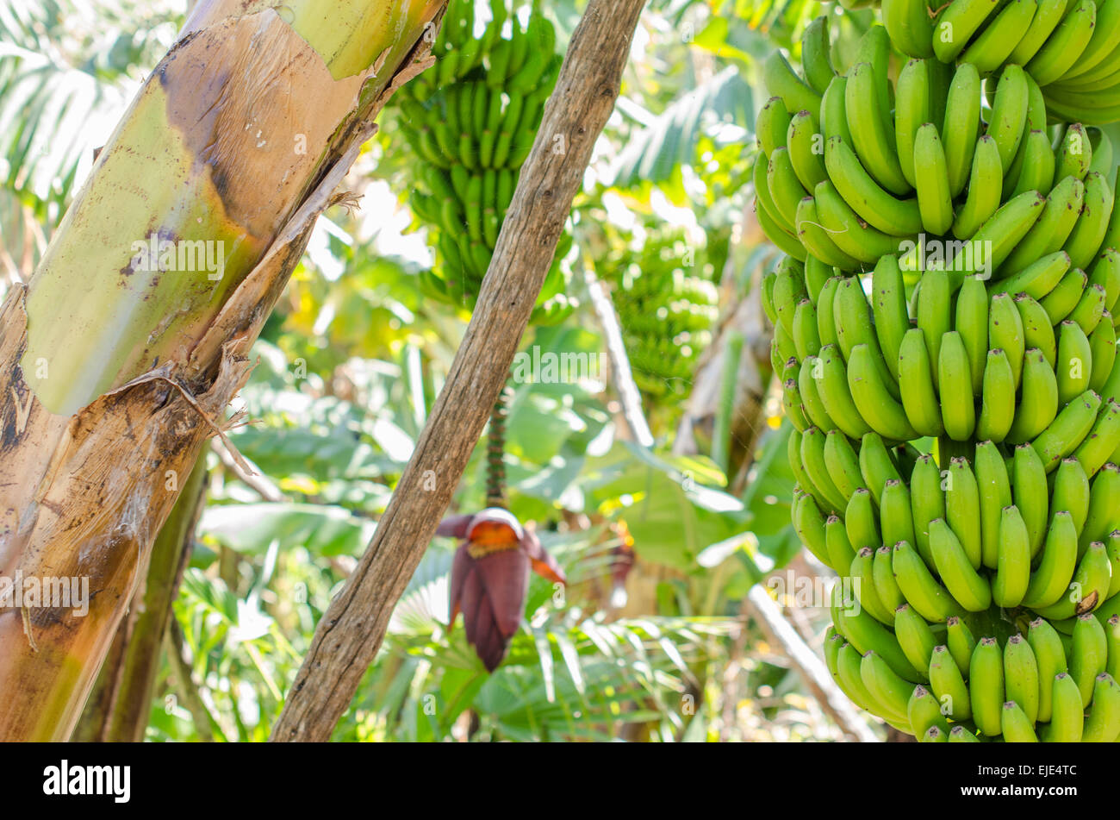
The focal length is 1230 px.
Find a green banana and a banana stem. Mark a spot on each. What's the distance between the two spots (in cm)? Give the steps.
Green banana: at (873, 129), depth ≈ 131.3 cm
Banana stem: at (497, 452), depth ≈ 220.5 cm
Offset in the image plane ≈ 58.3 cm
Depth offset = 220.5 - 131.3 = 89.2 cm
Distance = sqrt(offset in the image plane^2 + depth offset^2) = sqrt(58.3^2 + 89.2^2) = 106.6 cm
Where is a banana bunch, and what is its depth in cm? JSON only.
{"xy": [662, 310], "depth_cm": 370.5}
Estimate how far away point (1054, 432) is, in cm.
123.7
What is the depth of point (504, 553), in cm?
212.7
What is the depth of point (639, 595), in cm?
308.6
